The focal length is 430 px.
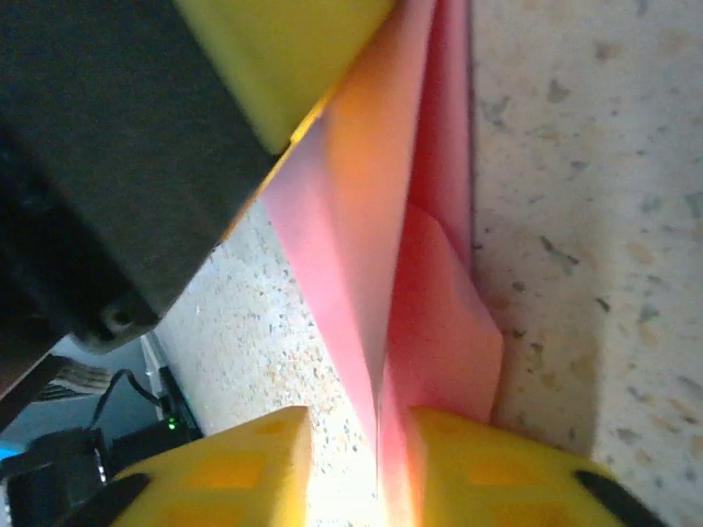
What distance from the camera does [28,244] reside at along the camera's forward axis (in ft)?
0.23

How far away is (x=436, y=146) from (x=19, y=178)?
6.6 cm

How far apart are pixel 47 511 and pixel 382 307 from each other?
0.37 metres

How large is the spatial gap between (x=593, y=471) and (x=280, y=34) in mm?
77

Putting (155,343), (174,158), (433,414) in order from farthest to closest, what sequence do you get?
1. (155,343)
2. (433,414)
3. (174,158)

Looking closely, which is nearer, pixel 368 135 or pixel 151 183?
pixel 151 183

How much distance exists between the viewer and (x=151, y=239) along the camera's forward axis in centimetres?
6.6

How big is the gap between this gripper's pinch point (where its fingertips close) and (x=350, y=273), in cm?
3.6

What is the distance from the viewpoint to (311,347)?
0.14 metres

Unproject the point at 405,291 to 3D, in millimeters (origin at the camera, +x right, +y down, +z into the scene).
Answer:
(11, 5, 89)

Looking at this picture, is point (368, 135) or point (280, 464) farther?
point (368, 135)

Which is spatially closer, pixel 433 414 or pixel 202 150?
pixel 202 150

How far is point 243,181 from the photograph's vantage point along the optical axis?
0.210 ft

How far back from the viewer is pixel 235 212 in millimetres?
66

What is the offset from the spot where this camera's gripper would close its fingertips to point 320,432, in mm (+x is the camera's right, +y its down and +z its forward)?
(-13, 24, 60)

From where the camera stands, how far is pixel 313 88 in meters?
0.06

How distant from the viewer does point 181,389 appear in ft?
1.43

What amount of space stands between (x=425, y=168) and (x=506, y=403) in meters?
0.04

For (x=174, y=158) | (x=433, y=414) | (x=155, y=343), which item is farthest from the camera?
(x=155, y=343)

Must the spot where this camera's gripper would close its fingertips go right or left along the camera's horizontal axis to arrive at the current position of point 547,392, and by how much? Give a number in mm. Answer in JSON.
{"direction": "right", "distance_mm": 30}

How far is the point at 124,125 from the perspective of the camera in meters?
0.06

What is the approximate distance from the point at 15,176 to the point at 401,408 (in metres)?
0.09

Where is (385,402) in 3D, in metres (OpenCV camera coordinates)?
(0.008, 0.033, 0.105)

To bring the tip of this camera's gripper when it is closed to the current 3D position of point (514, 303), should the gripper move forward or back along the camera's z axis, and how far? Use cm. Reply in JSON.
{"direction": "back", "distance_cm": 2.2}

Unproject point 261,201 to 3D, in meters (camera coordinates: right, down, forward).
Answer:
(-0.031, -0.023, 0.147)

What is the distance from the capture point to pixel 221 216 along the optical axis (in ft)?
0.22

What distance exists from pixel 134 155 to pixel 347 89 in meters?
0.04
